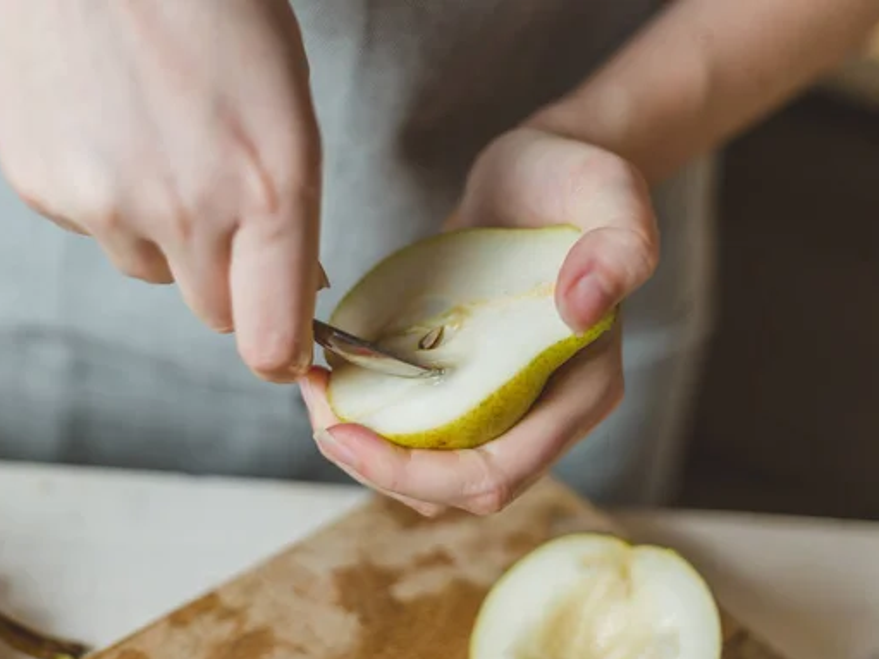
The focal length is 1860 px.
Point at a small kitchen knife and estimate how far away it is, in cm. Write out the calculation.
Pixel: (367, 353)
Endpoints: (313, 331), (439, 374)
Apparent span = sqrt((439 - 313)^2 + (374 - 331)^2) = 133 px
True span: about 3.8 cm
Distance = focal length * true span / apparent span = 1860 * 3.8 / 133 = 53.1 cm
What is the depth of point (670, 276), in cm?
67.2
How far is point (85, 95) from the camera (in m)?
0.445
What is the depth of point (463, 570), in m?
0.623
